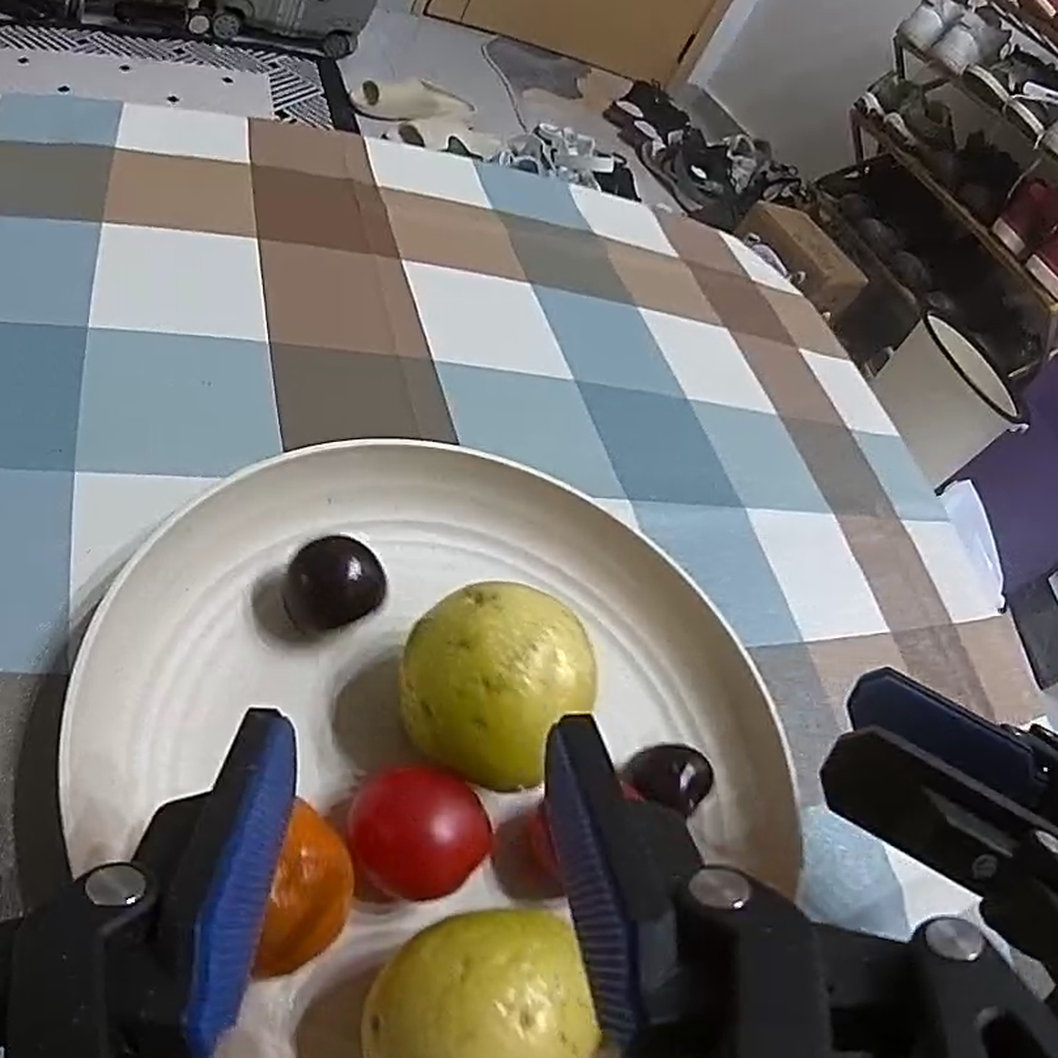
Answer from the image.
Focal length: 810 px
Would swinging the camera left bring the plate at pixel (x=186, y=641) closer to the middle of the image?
yes

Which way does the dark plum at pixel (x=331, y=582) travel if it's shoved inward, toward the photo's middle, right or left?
right

